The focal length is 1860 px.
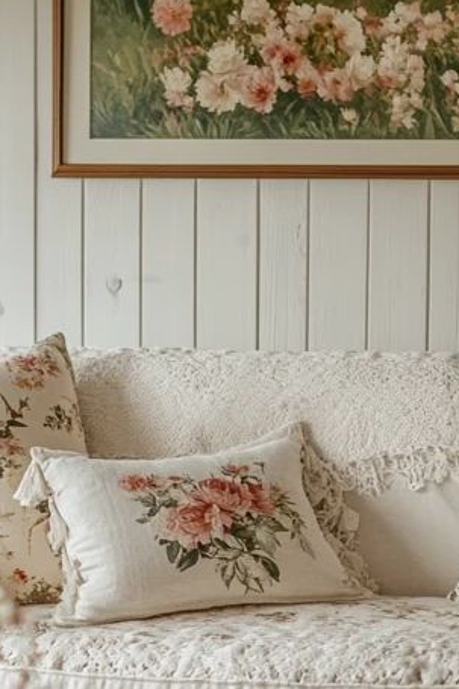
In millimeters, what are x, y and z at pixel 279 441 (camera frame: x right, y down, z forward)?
(93, 181, 3482)

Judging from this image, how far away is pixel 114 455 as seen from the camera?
3.62 metres

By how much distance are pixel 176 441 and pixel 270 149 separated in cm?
71

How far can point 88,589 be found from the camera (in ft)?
10.3

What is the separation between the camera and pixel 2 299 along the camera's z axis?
4.04 metres

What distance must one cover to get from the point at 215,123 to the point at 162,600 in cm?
120

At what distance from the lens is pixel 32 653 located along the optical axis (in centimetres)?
295

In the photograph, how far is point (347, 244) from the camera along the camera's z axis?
12.9 feet

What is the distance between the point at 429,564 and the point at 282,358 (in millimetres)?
514

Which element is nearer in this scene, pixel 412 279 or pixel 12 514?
pixel 12 514

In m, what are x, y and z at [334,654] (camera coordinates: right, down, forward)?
(0.16, 0.48, 2.89)

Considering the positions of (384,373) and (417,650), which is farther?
(384,373)

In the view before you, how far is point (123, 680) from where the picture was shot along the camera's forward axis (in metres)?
2.90

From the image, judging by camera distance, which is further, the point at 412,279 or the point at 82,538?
the point at 412,279

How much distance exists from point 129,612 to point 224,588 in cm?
18

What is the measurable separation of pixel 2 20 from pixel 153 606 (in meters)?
1.48

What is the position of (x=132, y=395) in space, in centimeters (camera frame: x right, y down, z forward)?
(-19, 10, 366)

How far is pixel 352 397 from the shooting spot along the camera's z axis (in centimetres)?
360

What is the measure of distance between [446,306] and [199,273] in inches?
20.7

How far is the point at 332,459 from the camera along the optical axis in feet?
11.7

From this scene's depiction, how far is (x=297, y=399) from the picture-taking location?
3616 mm
